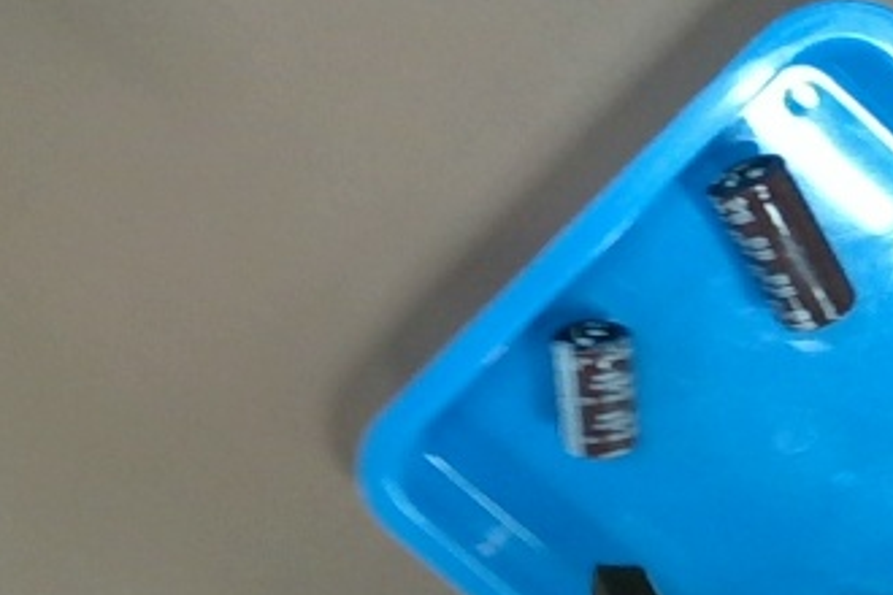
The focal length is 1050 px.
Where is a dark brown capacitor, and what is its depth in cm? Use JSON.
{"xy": [761, 206], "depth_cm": 36.8}
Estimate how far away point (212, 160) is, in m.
0.409
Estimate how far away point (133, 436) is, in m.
0.443
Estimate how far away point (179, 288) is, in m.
0.424
